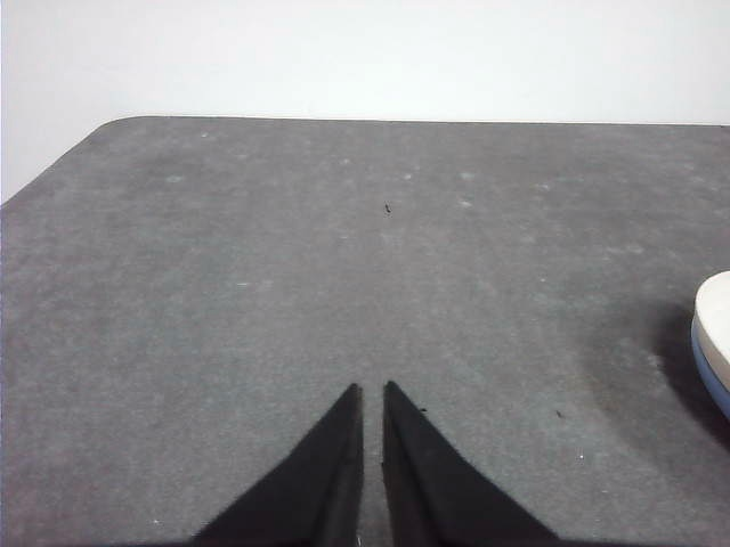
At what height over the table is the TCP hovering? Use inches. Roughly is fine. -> ~5 in
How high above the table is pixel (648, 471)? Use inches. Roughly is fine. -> ~0 in
